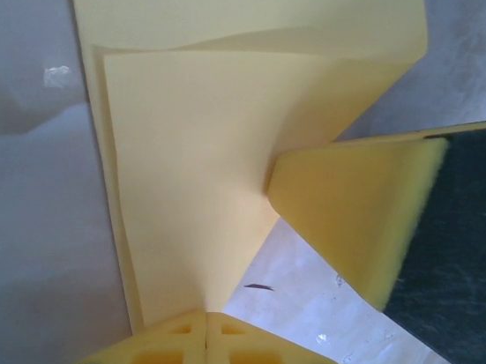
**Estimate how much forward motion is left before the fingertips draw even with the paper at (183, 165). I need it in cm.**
0.7 centimeters

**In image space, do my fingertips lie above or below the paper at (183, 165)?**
below

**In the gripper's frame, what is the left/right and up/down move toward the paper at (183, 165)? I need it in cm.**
left by 0.6 centimeters and up by 4.5 centimeters

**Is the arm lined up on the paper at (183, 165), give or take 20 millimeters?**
no

